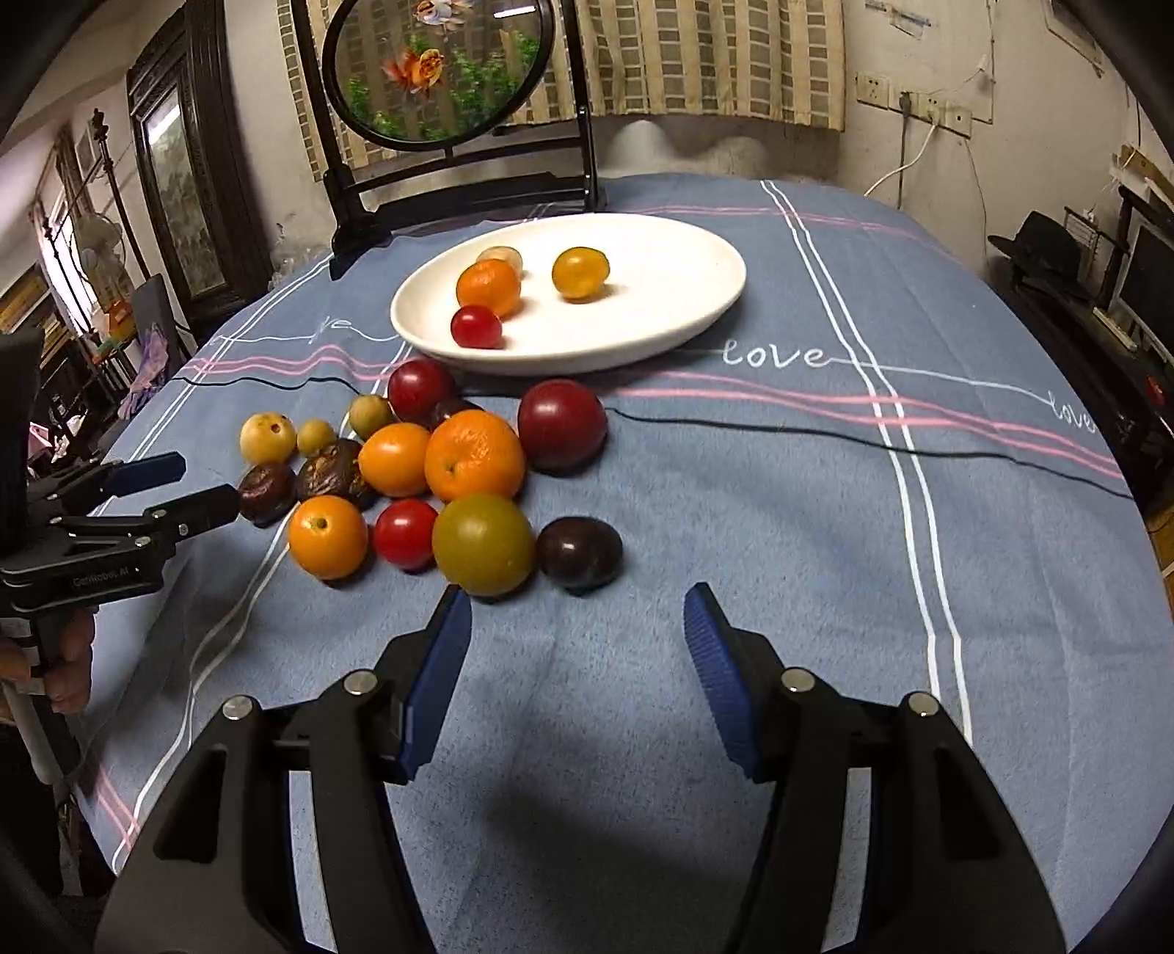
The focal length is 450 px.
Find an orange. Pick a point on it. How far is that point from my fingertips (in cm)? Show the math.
Where the fingertips would meet: at (584, 603), depth ≈ 12.9 cm
Orange: at (475, 452), depth ≈ 17.8 cm
Ahead = object depth - fingertip depth = 17.8 - 12.9 = 4.9 cm
Right of the fingertips ≈ -4.4 cm
Down from the fingertips ≈ -4.7 cm
Straight-line distance = sqrt(ahead^2 + right^2 + down^2) = sqrt(4.9^2 + (-4.4)^2 + (-4.7)^2) = 8.1 cm
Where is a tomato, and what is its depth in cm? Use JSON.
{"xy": [401, 538], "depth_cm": 16.8}
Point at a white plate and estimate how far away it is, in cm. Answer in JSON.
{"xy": [674, 276], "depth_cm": 31.6}
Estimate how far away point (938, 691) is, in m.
0.110
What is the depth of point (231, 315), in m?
1.220
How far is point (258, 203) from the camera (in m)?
1.091
